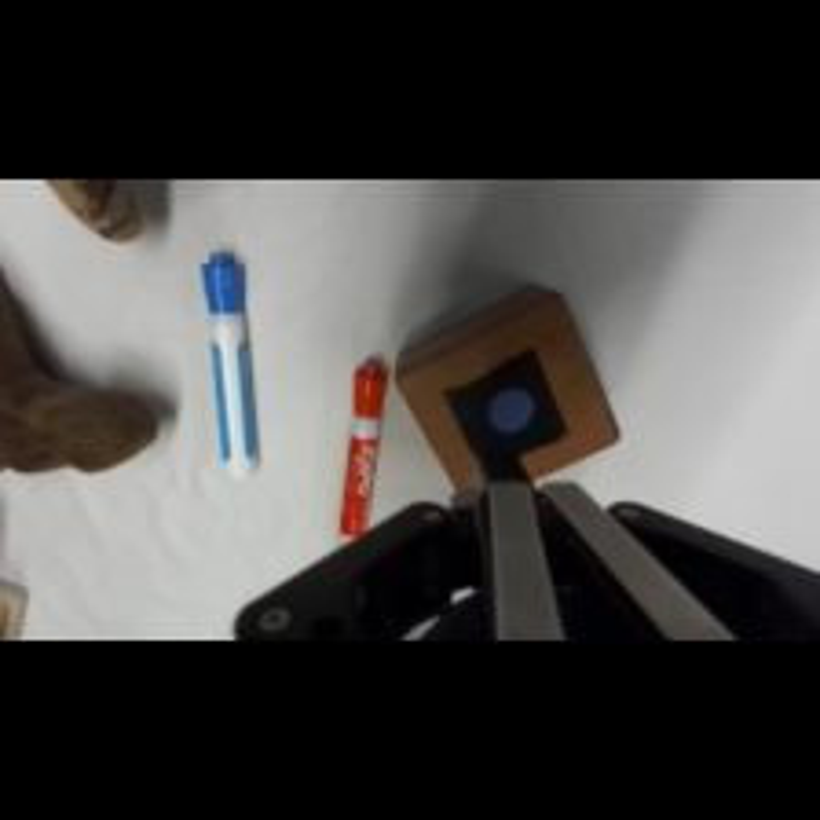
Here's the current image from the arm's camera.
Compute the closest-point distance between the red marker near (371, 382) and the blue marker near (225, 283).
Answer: Approximately 5.1 centimeters.
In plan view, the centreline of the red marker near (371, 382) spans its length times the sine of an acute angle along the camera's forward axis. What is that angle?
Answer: Approximately 82°.
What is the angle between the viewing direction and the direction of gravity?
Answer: Approximately 19°.
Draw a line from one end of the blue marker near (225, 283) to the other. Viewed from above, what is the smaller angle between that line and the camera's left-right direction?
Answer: Approximately 88°.
